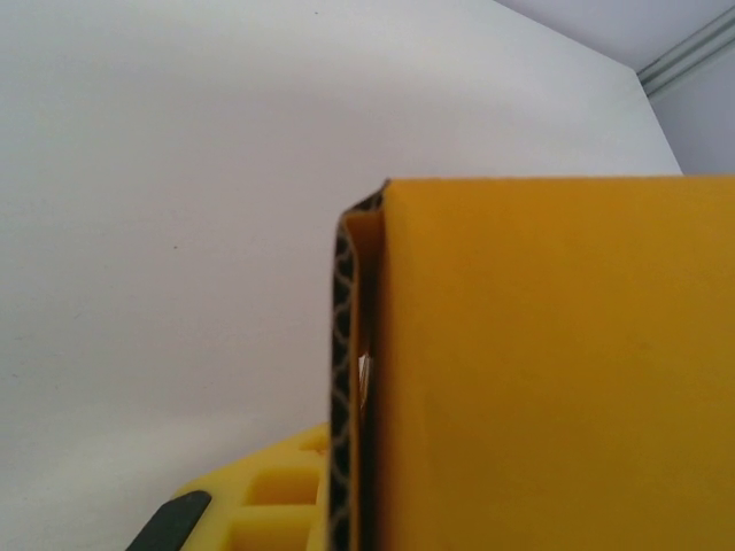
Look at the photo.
point (360, 124) vs point (85, 88), which is further away
Answer in JSON. Answer: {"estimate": "point (360, 124)"}
Who is nearer to the camera, point (167, 191) or point (484, 270)? Answer in JSON. Answer: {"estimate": "point (484, 270)"}
Along the viewing direction, how far away is point (563, 170), in inches? Answer in JSON. Answer: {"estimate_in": 15.8}
How far away from the viewer does point (306, 410) sit, in inches? Answer in JSON. Answer: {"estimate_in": 7.5}
From where this photo was taken, how far away is point (219, 84), in inches? Answer in JSON. Answer: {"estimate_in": 9.0}
How far is point (167, 191) located from point (484, 270), in inches? Answer in JSON. Answer: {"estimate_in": 6.7}
